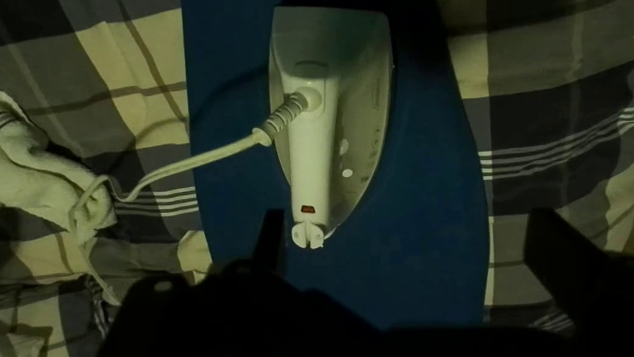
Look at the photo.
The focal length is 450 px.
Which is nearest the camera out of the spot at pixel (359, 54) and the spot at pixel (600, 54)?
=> The spot at pixel (359, 54).
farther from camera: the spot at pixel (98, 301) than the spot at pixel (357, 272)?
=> Yes.
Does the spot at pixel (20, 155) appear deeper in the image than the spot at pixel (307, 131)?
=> Yes.
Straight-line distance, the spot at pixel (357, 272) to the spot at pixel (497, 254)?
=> About 169 millimetres.
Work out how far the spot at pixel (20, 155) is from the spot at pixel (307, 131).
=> About 413 millimetres.
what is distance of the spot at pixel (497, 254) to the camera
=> About 525 millimetres.
